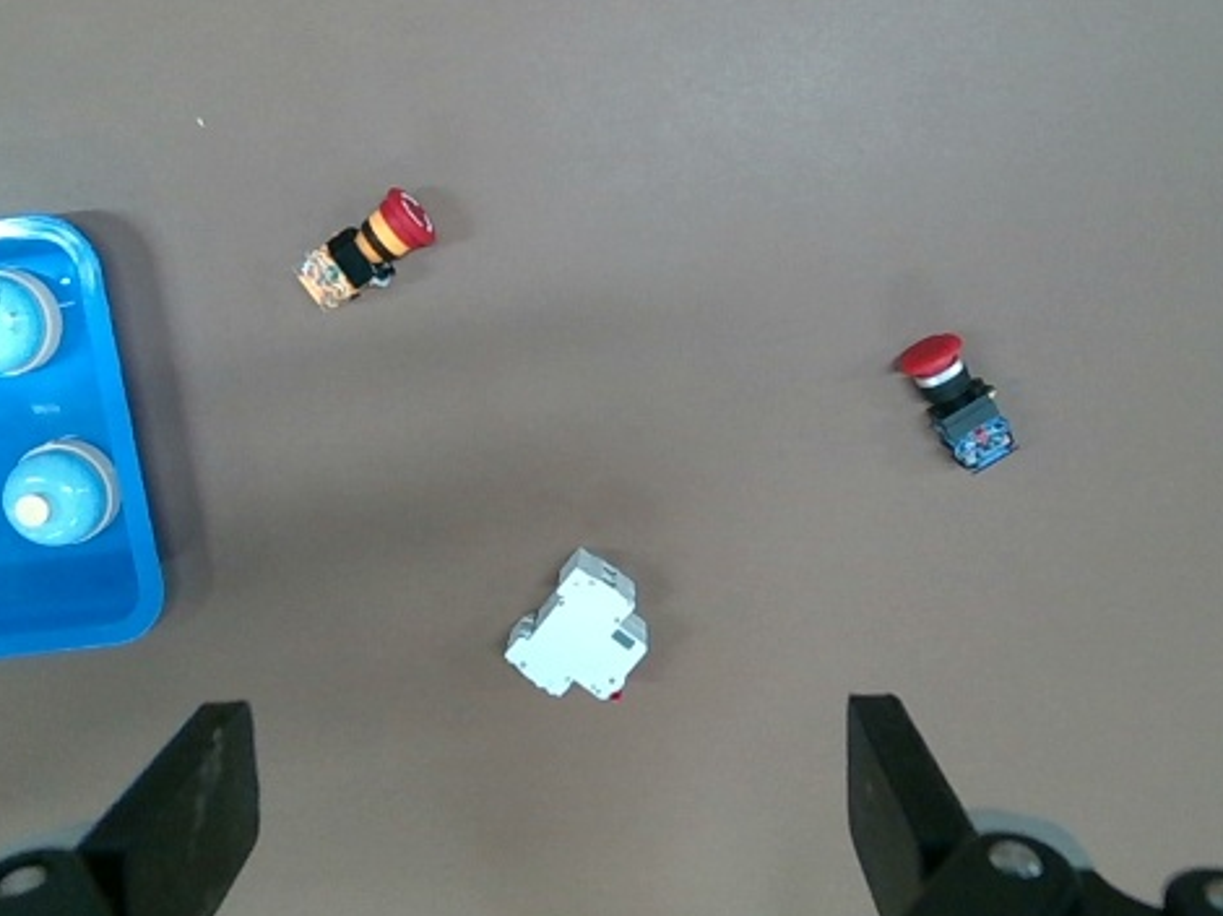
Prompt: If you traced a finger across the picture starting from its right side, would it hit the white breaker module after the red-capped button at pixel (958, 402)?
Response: yes

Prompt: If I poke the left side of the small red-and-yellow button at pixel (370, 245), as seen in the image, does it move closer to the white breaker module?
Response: yes

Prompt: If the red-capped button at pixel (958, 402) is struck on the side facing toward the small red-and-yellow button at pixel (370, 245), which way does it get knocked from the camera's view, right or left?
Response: right

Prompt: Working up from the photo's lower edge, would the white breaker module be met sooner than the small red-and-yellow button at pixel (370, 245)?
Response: yes

